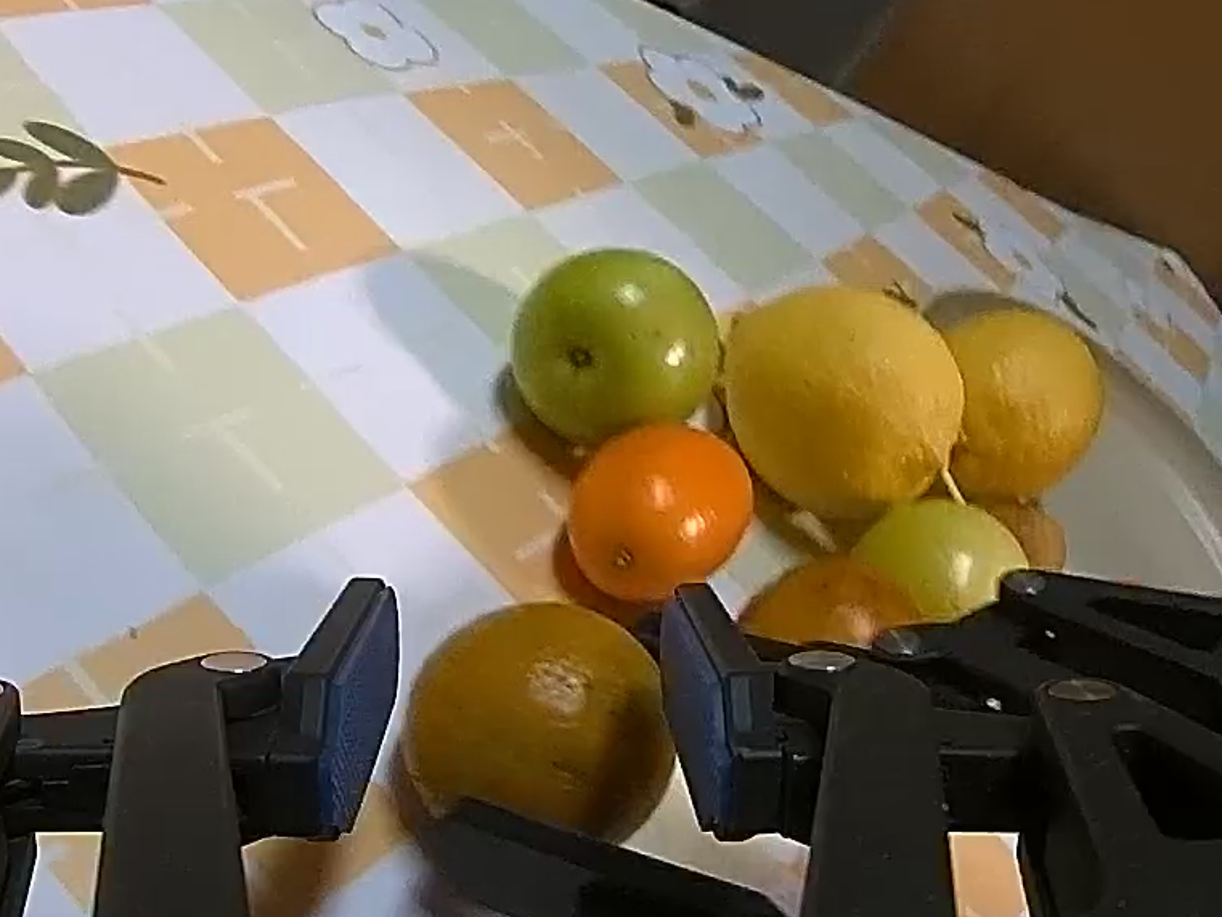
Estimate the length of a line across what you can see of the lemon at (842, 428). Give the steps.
True size ≈ 5.6 cm
Edges: (842, 286), (842, 517)
Size in pixels = 517 - 286 = 231 px
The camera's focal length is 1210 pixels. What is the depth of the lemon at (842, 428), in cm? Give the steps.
Distance from the camera = focal length · true size / size in pixels = 1210 · 5.6 / 231 = 29.3 cm
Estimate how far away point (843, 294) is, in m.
0.288
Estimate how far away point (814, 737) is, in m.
0.108
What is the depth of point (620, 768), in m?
0.169
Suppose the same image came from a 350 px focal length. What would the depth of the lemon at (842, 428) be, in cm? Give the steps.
Distance from the camera = focal length · true size / size in pixels = 350 · 5.6 / 231 = 8.5 cm
